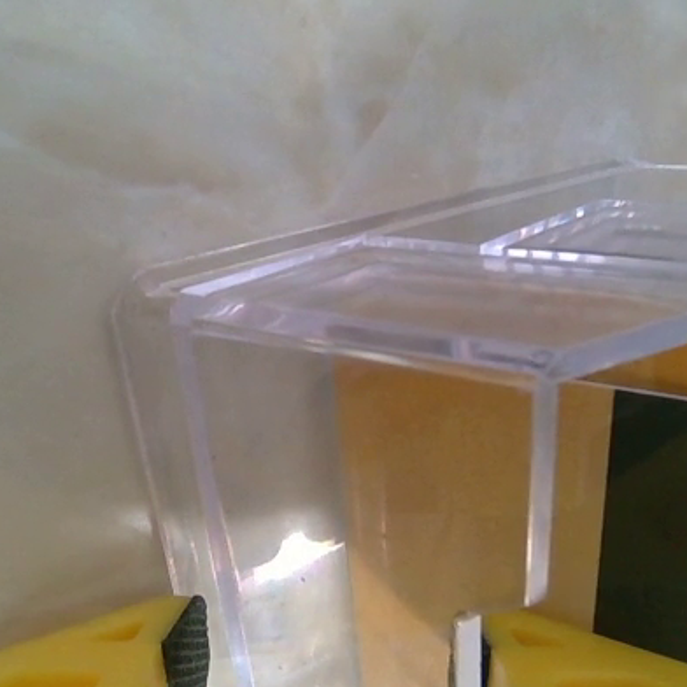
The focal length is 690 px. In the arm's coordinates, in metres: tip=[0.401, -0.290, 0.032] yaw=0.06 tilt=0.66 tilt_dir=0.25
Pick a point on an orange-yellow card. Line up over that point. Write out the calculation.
Orange-yellow card: pixel (440, 481)
Going straight down, the gripper lands at: (276, 585)
Error right in the image ≈ 0.006 m
Error up in the image ≈ 0.027 m
Image right, in the arm's axes = (cos(yaw), sin(yaw)) = (cos(0.06), sin(0.06)) = (0.998, 0.060)
Image up, in the arm's axes = (-sin(yaw), cos(yaw)) = (-0.060, 0.998)
Move = error right × image right + error up × image up = 0.006 × (0.998, 0.060) + 0.027 × (-0.060, 0.998) = (0.004, 0.027) m
Goal = tip + move = (0.401, -0.290) + (0.004, 0.027) = (0.405, -0.263) m
Distance to move = √(0.004² + 0.027²) = 0.027 m
Already lined up (within 0.02 m)? 0.027 ≥ 0.02, so no
